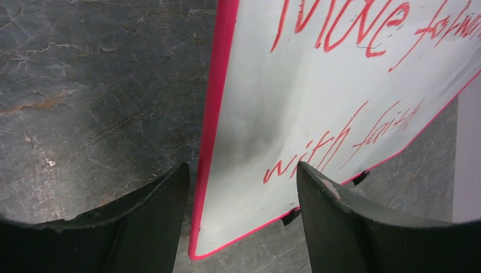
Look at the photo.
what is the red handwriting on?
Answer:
the white surface of the board
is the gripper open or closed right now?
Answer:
the gripper is open.
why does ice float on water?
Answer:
ice floats because it's less dense than liquid water.
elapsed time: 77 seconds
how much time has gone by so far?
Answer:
77 seconds have gone by.
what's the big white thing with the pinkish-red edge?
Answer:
a whiteboard
